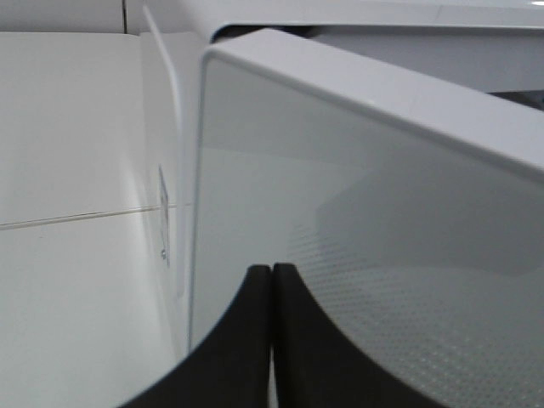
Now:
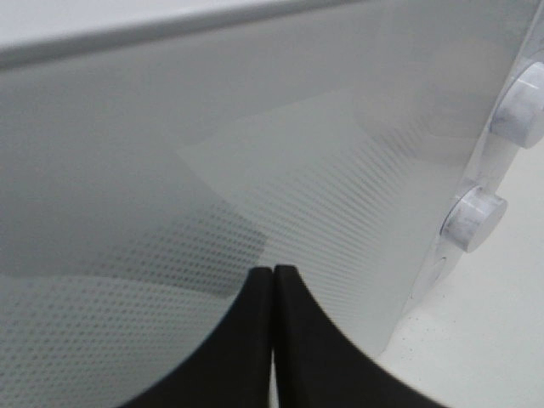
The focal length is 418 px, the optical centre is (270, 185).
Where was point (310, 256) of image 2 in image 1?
out of view
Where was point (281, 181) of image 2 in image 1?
out of view
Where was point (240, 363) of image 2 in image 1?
on the gripper
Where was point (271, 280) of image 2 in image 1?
on the gripper
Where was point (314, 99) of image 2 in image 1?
out of view
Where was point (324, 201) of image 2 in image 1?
out of view
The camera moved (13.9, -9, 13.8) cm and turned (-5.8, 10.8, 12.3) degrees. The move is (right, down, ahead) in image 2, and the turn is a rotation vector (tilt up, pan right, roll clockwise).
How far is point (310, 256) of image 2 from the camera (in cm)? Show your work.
In image 1: out of view, so can't triangulate
Estimated depth ≈ 15.2 cm
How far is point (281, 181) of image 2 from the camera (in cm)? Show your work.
In image 1: out of view, so can't triangulate
Estimated depth ≈ 11.7 cm
